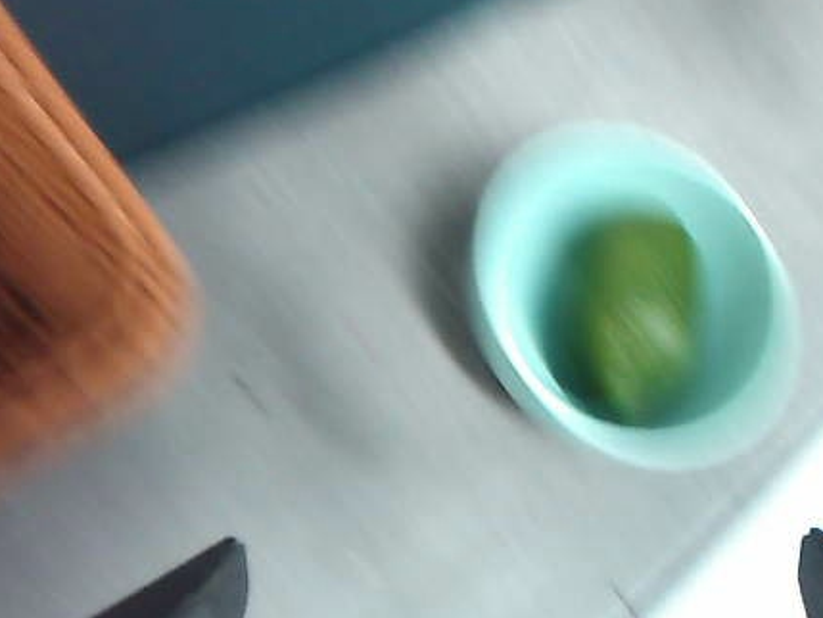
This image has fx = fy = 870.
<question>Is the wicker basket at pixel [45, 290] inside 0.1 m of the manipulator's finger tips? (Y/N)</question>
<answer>N</answer>
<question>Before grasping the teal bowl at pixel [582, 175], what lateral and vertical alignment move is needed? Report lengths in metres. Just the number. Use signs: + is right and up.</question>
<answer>[0.020, 0.016]</answer>
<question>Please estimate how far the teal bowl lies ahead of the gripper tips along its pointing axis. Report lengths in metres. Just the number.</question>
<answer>0.232</answer>
